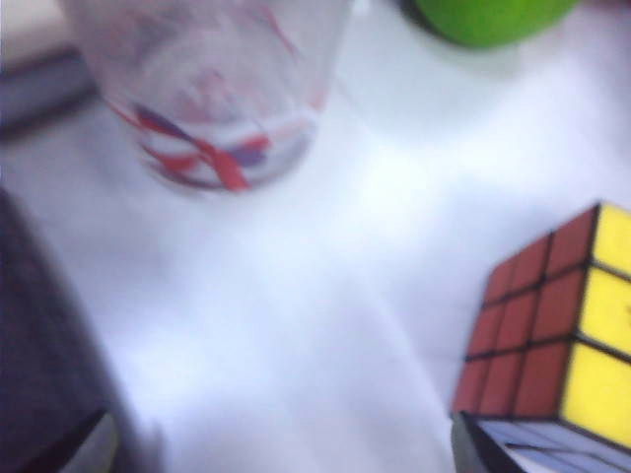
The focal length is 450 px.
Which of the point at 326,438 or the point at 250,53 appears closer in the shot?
the point at 250,53

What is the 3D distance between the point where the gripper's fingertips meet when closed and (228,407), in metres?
0.041

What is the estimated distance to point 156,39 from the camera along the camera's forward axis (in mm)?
96

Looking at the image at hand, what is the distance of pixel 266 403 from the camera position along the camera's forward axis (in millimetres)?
132

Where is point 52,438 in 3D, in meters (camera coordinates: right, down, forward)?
(-0.064, 0.047, 0.105)

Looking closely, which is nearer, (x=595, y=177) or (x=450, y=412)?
(x=450, y=412)

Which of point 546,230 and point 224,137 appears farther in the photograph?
point 546,230

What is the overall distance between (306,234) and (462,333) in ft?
0.206

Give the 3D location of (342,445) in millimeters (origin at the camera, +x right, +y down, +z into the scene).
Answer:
(5, 61, 131)

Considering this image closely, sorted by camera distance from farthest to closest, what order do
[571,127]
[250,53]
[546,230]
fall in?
1. [571,127]
2. [546,230]
3. [250,53]

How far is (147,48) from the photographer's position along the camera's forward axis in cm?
9.9

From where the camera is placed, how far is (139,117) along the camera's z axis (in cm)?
12.1

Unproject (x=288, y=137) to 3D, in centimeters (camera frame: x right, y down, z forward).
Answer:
(-1.1, -3.2, 14.3)

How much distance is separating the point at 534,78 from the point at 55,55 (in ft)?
0.642

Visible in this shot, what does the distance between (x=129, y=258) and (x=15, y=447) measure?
0.059 meters

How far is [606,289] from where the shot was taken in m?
0.100

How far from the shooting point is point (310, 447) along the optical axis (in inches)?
5.10

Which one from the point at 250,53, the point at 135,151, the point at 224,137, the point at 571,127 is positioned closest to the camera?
the point at 250,53

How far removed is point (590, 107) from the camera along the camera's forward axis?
8.03 inches

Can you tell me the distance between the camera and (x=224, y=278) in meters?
0.145

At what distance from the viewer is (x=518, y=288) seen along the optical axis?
0.131 metres

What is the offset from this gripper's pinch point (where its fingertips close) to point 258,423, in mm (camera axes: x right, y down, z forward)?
(-10, 16, 35)

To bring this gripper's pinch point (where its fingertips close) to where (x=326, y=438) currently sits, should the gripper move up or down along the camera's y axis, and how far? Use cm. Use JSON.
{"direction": "down", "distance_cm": 2.1}

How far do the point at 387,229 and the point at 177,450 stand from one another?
3.80 inches

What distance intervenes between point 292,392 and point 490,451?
6.7 centimetres

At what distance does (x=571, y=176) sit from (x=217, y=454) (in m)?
0.169

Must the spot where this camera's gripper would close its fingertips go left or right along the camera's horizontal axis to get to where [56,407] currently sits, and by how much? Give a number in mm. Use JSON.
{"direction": "left", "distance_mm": 55}
